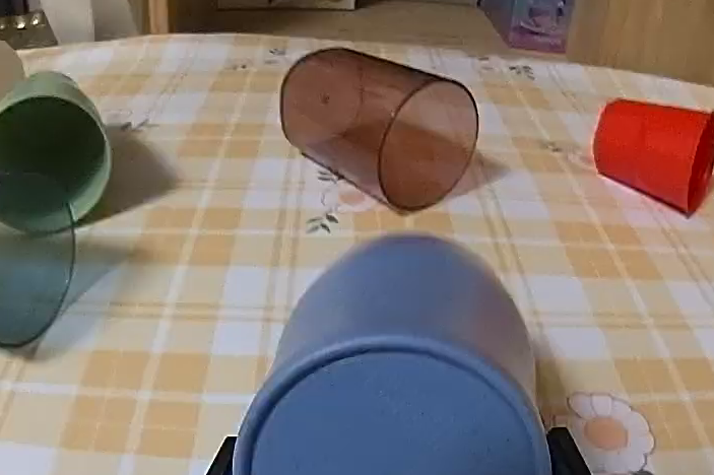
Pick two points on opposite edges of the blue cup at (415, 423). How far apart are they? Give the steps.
True size ≈ 4.9 cm
Endpoints: (235, 450), (536, 406)
Apparent size = √((536 − 235)² + (450 − 406)²) = 304 px
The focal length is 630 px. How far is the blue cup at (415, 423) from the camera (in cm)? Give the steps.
Distance from the camera = focal length × true size ÷ apparent size = 630 × 4.9 ÷ 304 = 10.2 cm
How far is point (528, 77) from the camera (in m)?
0.501
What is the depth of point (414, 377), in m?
0.096
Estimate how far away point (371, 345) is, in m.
0.095
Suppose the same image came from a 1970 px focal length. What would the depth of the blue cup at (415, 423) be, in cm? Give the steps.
Distance from the camera = focal length × true size ÷ apparent size = 1970 × 4.9 ÷ 304 = 31.8 cm
